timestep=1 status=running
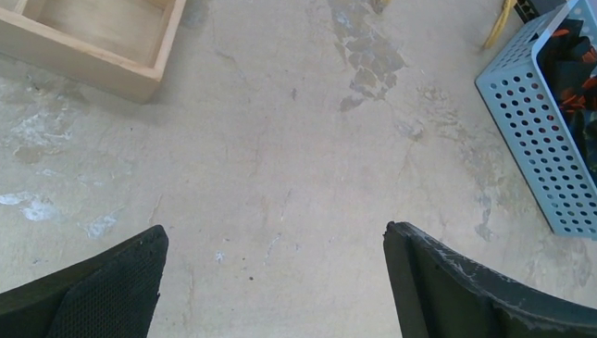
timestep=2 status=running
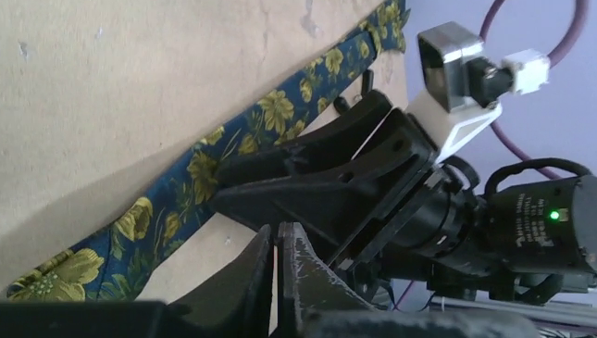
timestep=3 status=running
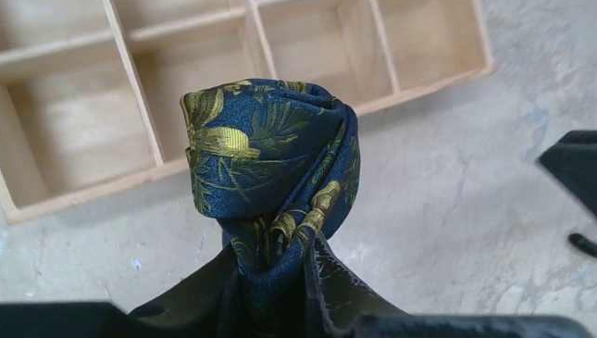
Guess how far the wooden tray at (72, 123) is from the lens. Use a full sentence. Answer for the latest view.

From the lens, the wooden tray at (72, 123) is about 25.2 centimeters away.

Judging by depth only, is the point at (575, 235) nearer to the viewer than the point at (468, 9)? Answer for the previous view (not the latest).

yes

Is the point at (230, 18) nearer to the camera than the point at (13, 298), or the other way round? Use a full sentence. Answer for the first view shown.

In the depth comparison of the point at (13, 298) and the point at (230, 18), the closer one is the point at (13, 298).

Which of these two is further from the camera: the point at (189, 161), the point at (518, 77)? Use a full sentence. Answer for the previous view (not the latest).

Out of the point at (189, 161) and the point at (518, 77), the one further from the camera is the point at (189, 161).

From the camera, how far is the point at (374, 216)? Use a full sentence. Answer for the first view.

The distance from the camera to the point at (374, 216) is 39.7 centimeters.

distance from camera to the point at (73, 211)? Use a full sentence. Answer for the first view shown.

The distance between the camera and the point at (73, 211) comes out to 26.0 centimeters.

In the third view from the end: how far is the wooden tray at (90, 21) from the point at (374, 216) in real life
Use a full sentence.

The vector from the point at (374, 216) to the wooden tray at (90, 21) has a length of 29.4 centimeters.

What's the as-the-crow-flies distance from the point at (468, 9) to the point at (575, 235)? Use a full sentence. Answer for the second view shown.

The point at (468, 9) and the point at (575, 235) sit about 54.6 centimeters from each other.

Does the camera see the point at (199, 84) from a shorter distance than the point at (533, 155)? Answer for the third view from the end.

yes

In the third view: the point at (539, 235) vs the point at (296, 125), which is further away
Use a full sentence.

Ranking the point at (539, 235) and the point at (296, 125) by depth, the farther comes out as the point at (539, 235).

